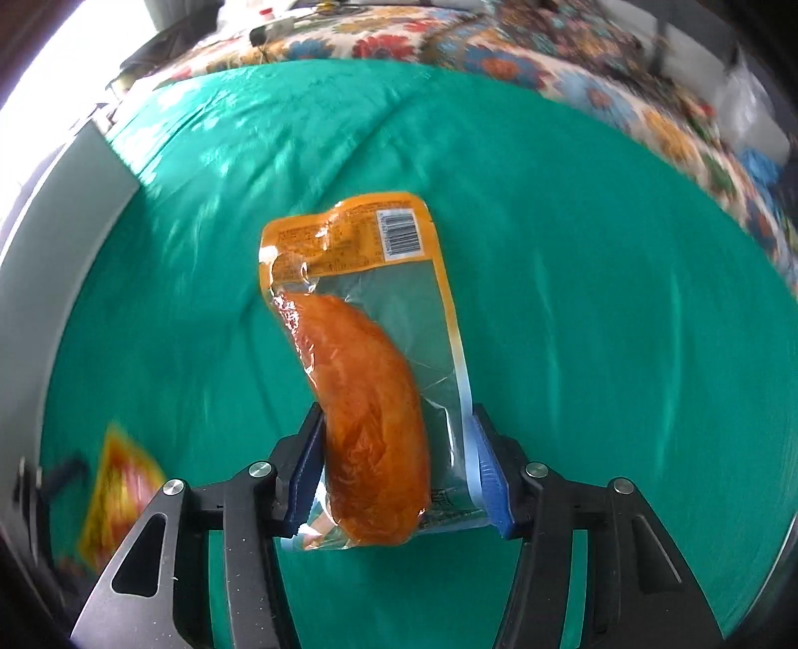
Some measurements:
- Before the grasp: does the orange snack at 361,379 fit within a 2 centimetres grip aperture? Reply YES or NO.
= NO
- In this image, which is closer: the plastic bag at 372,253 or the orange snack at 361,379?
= orange snack
